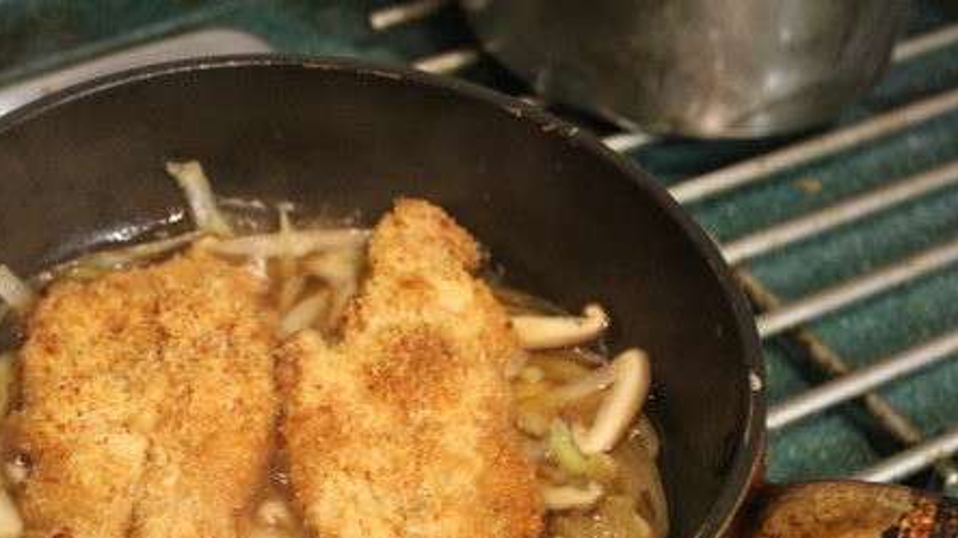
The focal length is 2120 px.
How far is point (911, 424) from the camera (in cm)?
69.9
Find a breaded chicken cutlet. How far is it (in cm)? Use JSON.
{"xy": [418, 441], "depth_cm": 60.4}
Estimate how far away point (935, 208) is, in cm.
78.0
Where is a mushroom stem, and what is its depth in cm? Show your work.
Location: (619, 402)
Edges: (593, 452), (643, 351)
Span in pixels = √((643 − 593)² + (452 − 351)²) = 113 px
True span ≈ 3.4 cm
Depth = focal length × true span ÷ span in pixels = 2120 × 3.4 ÷ 113 = 63.8 cm
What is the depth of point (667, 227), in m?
0.606
